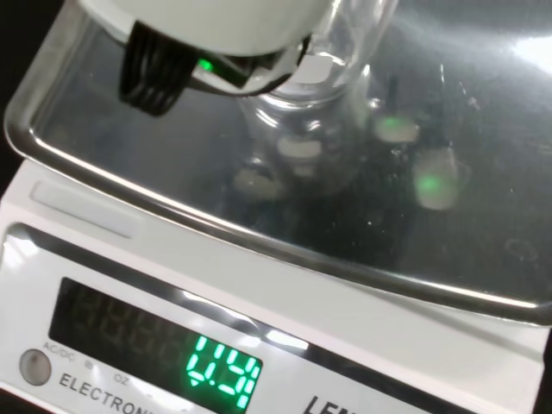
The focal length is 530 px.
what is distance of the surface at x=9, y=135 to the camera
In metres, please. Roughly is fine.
0.17
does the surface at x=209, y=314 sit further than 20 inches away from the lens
No.
